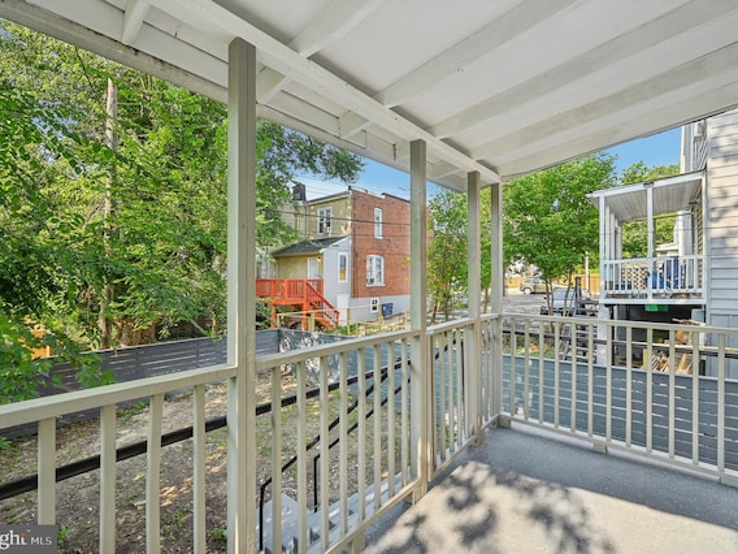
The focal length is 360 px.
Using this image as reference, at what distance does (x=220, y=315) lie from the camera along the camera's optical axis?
404 centimetres

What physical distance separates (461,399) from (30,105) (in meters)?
3.21

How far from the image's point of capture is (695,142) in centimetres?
635

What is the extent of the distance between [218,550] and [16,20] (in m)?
2.78

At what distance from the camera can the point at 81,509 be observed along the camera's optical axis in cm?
271

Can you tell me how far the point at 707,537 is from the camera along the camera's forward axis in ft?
5.61

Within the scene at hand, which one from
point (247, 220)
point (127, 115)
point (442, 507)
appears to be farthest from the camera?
point (127, 115)

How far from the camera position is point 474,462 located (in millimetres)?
2483

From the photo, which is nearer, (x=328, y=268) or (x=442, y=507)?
(x=442, y=507)

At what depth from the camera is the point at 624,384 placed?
3227mm

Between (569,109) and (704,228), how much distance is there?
16.0ft

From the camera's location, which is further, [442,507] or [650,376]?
[650,376]

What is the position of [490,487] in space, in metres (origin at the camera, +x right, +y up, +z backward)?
(0.74, -1.27, -2.18)

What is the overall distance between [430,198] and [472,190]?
5.05m

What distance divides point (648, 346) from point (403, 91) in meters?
2.28

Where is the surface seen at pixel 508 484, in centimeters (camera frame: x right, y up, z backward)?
(86, -127, -221)

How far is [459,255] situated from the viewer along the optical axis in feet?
23.4

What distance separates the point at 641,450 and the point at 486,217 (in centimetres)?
575

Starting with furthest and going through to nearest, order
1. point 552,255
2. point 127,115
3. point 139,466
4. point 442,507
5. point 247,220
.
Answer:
point 552,255, point 127,115, point 139,466, point 442,507, point 247,220

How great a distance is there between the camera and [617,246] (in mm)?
7643

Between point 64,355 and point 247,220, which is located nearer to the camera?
point 247,220

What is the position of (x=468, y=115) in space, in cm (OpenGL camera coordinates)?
(56, 90, -201)

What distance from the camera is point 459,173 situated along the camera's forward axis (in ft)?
9.37
